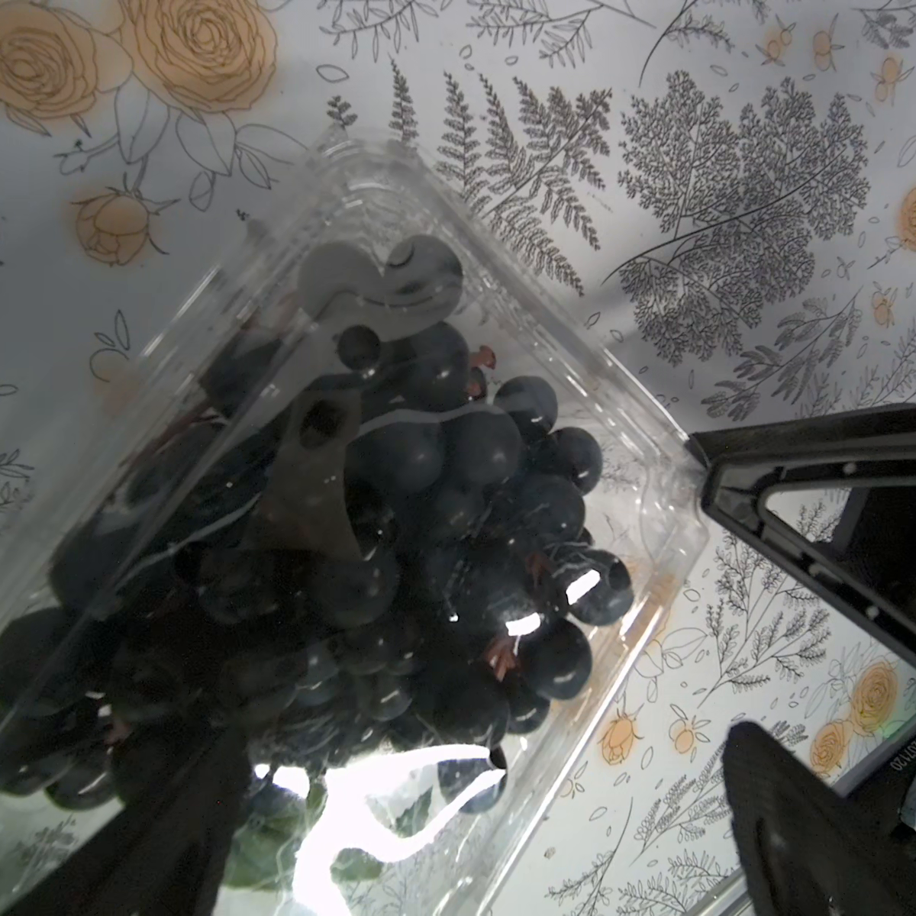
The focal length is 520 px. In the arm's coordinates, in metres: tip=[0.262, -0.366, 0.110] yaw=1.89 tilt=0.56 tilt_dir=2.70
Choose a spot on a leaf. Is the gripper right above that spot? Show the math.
Leaf: pixel (140, 109)
Spot straight below the gripper: (373, 591)
Error right in the image ≈ -0.061 m
Error up in the image ≈ 0.136 m
Image right, in the arm's axes = (cos(yaw), sin(yaw)) = (cos(1.89), sin(1.89)) = (-0.314, 0.949)
Image up, in the arm's axes = (-sin(yaw), cos(yaw)) = (-0.949, -0.314)
Move = error right · image right + error up · image up = -0.061 · (-0.314, 0.949) + 0.136 · (-0.949, -0.314) = (-0.110, -0.101) m
New position = tip + move = (0.262, -0.366) + (-0.110, -0.101) = (0.152, -0.467) m
Distance to move = √((-0.110)² + (-0.101)²) = 0.149 m
Lined up (within 0.02 m)? 0.149 ≥ 0.02, so no
